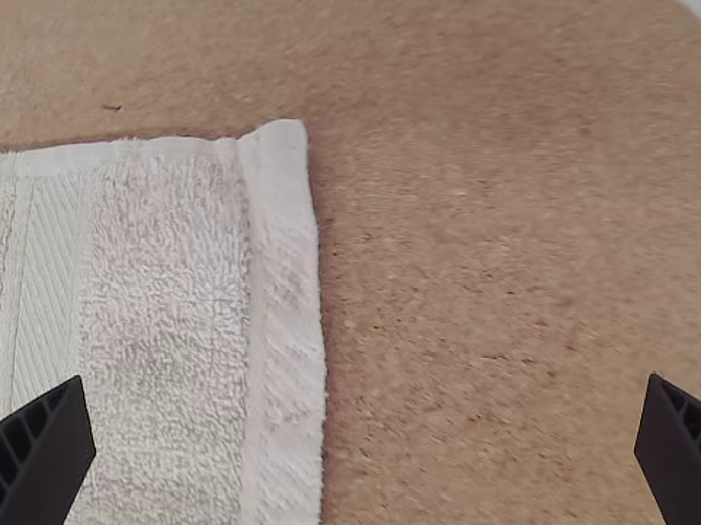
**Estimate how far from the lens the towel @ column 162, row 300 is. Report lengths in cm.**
The camera is 19.8cm from the towel @ column 162, row 300.

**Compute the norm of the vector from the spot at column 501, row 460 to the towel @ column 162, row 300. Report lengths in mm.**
Roughly 92mm.

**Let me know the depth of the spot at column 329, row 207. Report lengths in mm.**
That's 201mm.

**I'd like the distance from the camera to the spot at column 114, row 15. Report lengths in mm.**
Approximately 227mm.

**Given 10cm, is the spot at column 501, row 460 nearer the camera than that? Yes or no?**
no

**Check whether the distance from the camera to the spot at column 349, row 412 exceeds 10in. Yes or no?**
no

